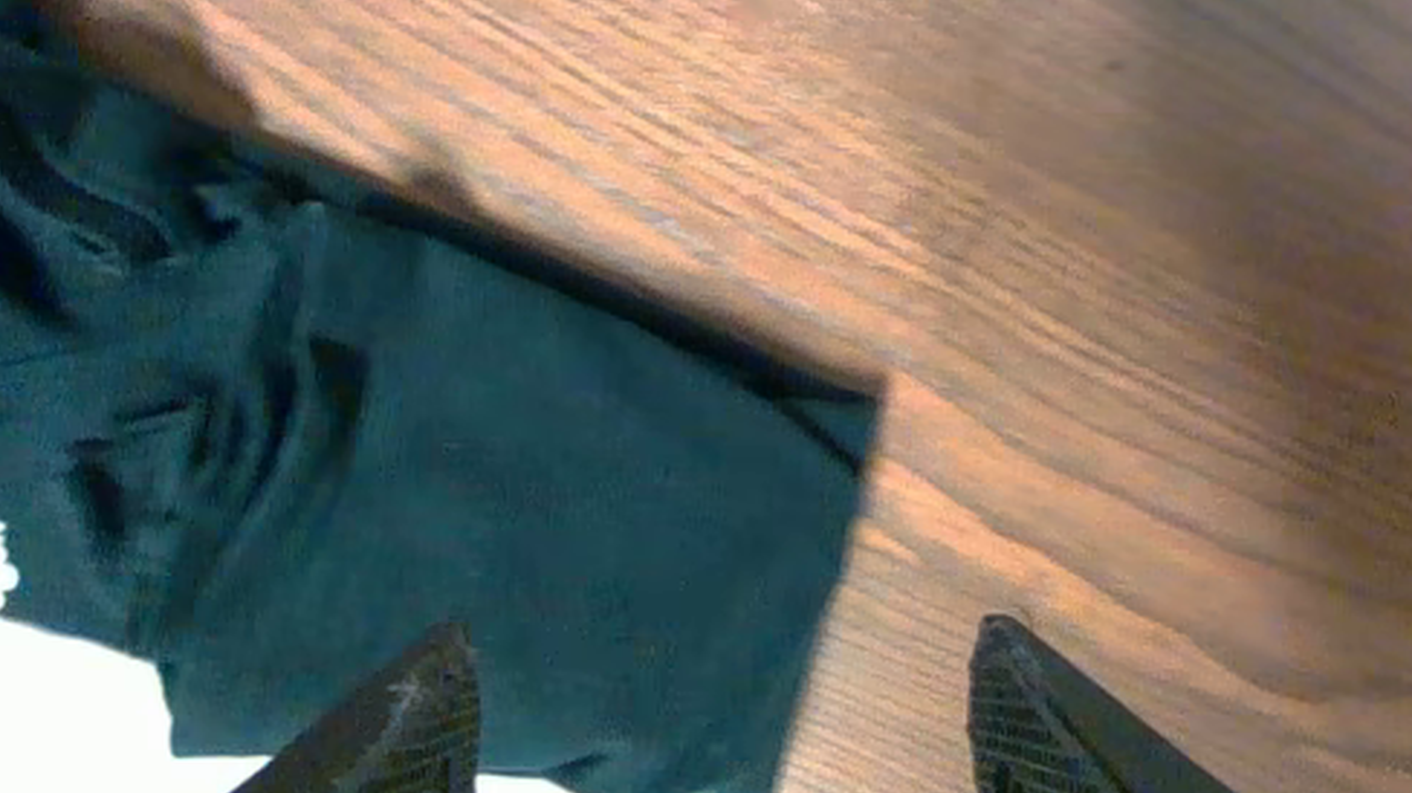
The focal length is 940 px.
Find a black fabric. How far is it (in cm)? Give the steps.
Pixel: (279, 426)
Endpoints: (102, 642), (359, 186)
Span in pixels = √((359 − 102)² + (642 − 186)²) = 523 px
Actual span ≈ 15.6 cm
Distance from the camera = focal length × actual span / span in pixels = 940 × 15.6 / 523 = 28.0 cm
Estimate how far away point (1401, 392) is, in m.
0.302
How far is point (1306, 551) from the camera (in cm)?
30.0
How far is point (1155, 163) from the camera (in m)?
0.298
